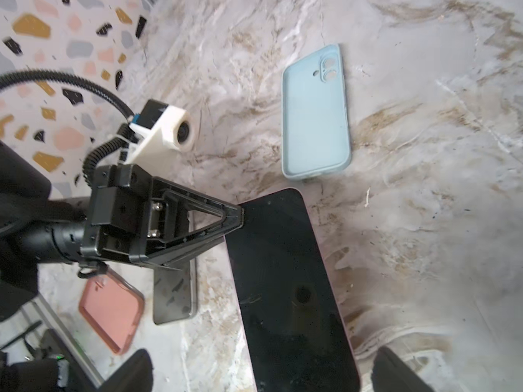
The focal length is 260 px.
the light blue phone case at column 316, row 114 span across - 8 cm
depth reading for the light blue phone case at column 316, row 114 - 29 cm
the salmon case at column 111, row 305 depth - 39 cm
